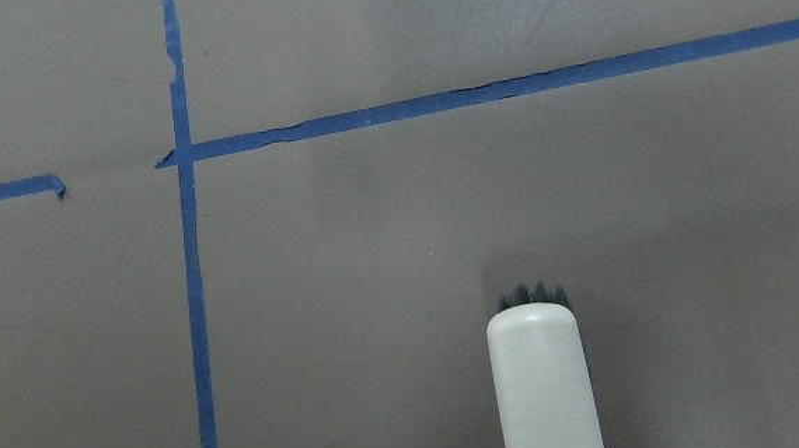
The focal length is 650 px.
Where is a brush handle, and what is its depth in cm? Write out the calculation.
Position in the image: (543, 388)
Opposite edges: (501, 415), (593, 398)
Size in pixels = sqrt((593 - 501)**2 + (415 - 398)**2) = 94 px
Actual size ~ 3.9 cm
Depth = focal length * actual size / size in pixels = 650 * 3.9 / 94 = 27.0 cm
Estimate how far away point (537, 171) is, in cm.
33.8
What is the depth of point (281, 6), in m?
0.378
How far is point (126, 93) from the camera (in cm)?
39.2
